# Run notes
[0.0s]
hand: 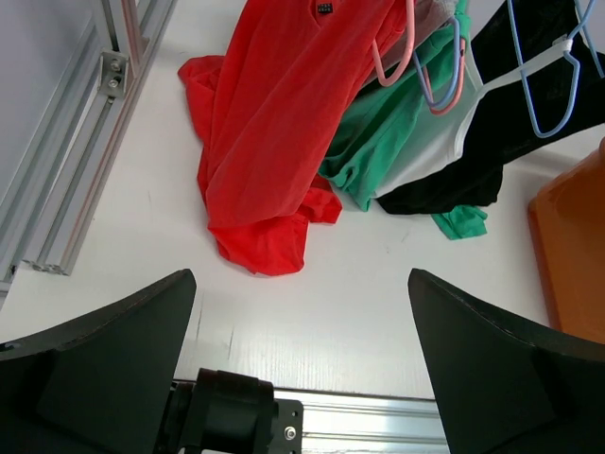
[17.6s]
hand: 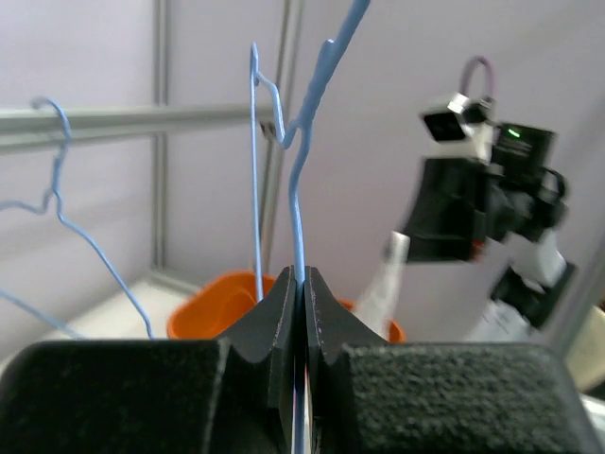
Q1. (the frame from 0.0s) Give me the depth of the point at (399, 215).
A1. 59.5cm

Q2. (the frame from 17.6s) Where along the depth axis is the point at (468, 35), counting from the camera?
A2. 65.9cm

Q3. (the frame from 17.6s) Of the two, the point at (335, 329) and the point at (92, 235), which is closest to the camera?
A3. the point at (335, 329)

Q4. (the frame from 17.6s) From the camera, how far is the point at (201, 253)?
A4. 103.5cm

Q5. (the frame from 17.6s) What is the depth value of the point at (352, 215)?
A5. 83.7cm

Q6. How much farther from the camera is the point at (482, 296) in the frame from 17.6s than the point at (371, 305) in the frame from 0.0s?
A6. 29.2cm

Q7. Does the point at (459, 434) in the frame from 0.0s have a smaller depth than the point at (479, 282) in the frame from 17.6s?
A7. yes

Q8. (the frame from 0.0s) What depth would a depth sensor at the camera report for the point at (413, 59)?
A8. 30.0cm

